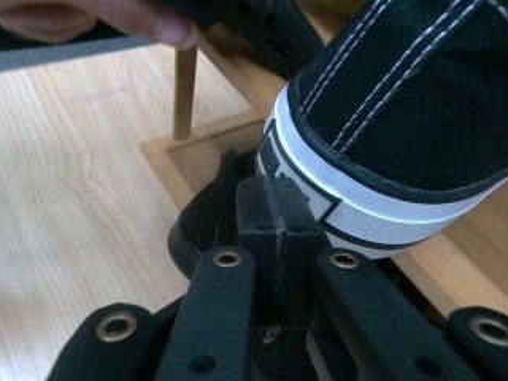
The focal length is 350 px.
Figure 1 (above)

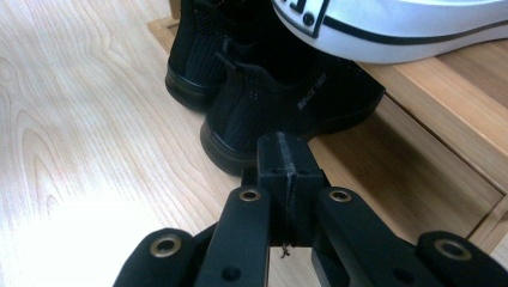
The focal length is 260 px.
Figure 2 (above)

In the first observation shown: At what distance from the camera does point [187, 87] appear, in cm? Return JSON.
{"answer_cm": 32.8}
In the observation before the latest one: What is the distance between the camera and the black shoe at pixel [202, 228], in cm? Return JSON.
{"answer_cm": 24.9}
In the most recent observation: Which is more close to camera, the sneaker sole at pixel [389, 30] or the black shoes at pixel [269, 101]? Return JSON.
{"answer": "sneaker sole"}
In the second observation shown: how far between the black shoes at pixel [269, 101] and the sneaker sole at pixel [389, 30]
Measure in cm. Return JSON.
{"answer_cm": 11.9}
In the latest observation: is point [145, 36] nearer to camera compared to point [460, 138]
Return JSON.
{"answer": false}
